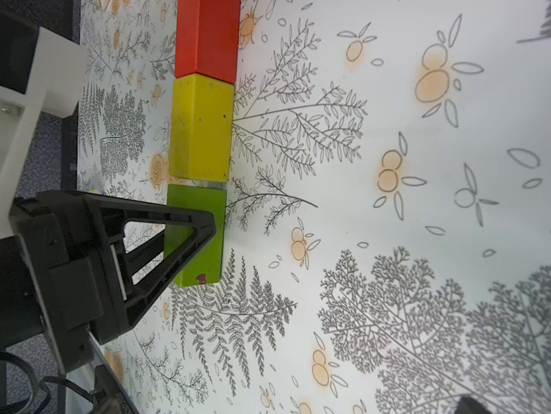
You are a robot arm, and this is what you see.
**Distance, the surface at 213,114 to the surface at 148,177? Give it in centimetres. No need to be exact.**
14

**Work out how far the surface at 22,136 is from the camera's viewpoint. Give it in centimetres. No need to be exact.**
15

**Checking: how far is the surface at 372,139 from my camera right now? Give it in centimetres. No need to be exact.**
15

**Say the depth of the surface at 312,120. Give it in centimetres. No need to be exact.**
18

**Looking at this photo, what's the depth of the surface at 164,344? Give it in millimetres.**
309

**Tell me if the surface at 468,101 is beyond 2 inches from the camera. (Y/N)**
Y

